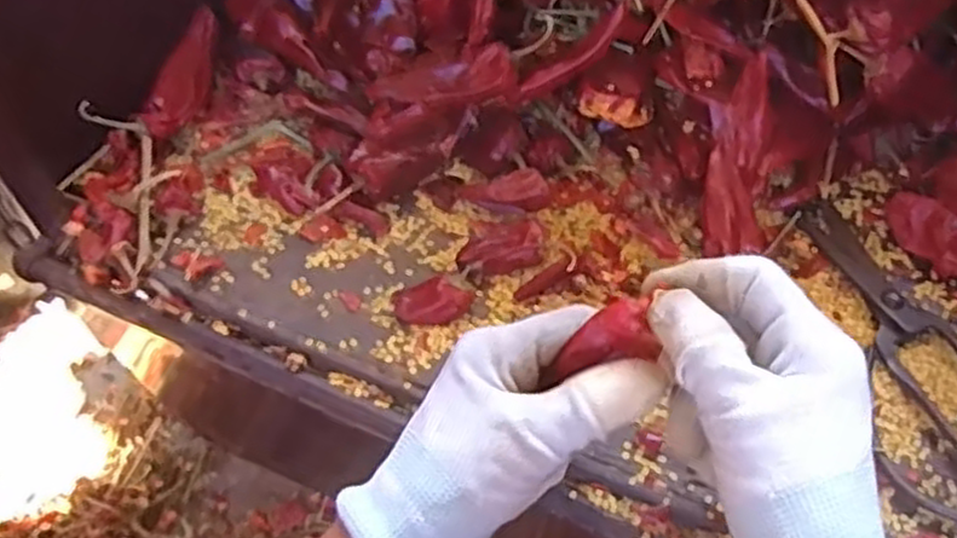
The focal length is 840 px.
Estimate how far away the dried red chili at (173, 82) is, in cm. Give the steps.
Endpoints: (215, 16), (153, 140)
Actual size ≈ 8.2 cm
Apparent size = √((215 − 153)² + (140 − 16)²) = 139 px
Depth = focal length × actual size / apparent size = 840 × 8.2 / 139 = 49.6 cm
